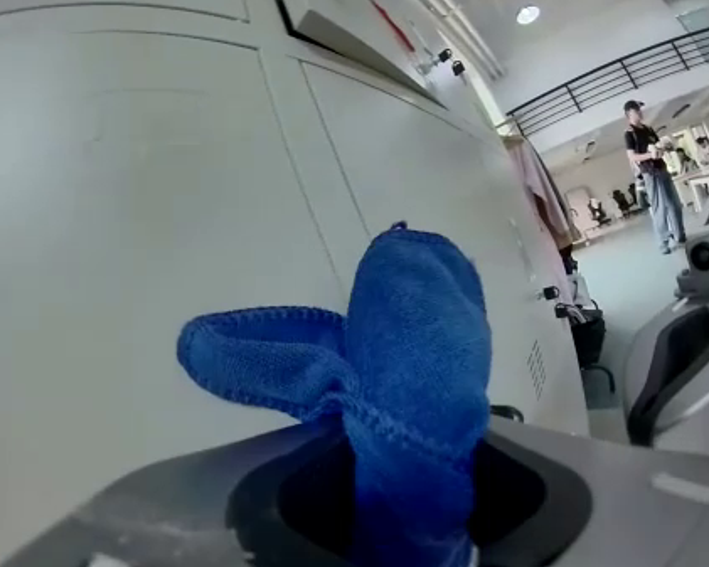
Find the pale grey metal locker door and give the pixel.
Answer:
(53, 216)

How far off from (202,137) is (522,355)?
0.33 meters

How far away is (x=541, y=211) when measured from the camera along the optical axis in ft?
3.41

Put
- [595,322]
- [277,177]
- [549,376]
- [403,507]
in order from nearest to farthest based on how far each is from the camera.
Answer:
[403,507] → [277,177] → [549,376] → [595,322]

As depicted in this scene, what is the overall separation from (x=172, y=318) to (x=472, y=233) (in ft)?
0.81

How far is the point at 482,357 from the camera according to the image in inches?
2.98

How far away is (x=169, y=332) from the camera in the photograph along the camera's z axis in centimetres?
7.7

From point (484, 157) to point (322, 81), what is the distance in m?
0.31

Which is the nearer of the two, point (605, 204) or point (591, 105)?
point (591, 105)

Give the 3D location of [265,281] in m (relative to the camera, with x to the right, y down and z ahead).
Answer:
(-0.036, -0.001, 0.102)

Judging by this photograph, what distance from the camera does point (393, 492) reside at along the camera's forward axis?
7.2 cm

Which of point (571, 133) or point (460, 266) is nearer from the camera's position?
point (460, 266)

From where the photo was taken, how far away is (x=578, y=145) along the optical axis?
3.42 metres

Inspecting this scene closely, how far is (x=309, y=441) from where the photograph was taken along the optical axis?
7.2cm

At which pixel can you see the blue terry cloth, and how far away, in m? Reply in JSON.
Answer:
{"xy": [415, 349], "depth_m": 0.077}

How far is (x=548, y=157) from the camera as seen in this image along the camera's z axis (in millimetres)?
3856

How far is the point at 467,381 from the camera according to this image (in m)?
0.07

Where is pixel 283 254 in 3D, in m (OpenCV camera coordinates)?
(-0.031, -0.012, 0.109)

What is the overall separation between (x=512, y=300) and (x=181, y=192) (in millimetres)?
314
